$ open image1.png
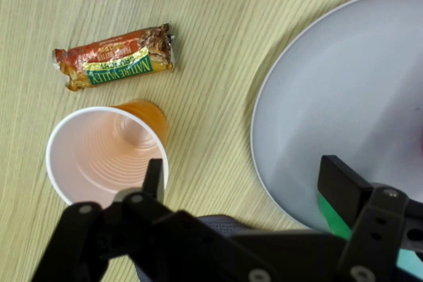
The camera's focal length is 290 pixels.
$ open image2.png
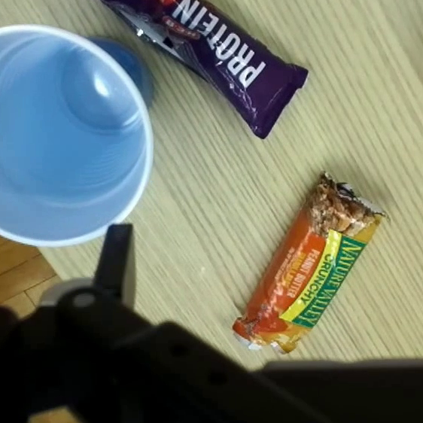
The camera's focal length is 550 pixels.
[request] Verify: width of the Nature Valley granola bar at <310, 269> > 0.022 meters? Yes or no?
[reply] yes
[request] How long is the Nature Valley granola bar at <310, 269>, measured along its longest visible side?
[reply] 0.117 meters or so.
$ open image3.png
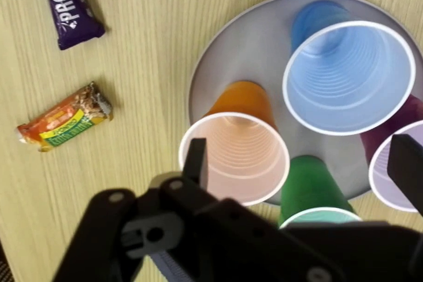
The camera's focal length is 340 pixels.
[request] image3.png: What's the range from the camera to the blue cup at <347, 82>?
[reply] The blue cup at <347, 82> sits about 0.312 meters away.
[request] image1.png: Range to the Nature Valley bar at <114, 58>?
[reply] The depth is 0.286 meters.
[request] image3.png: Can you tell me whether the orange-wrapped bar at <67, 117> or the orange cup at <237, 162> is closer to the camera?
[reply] The orange cup is closest.
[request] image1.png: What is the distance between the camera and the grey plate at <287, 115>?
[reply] Estimated at 0.310 meters.
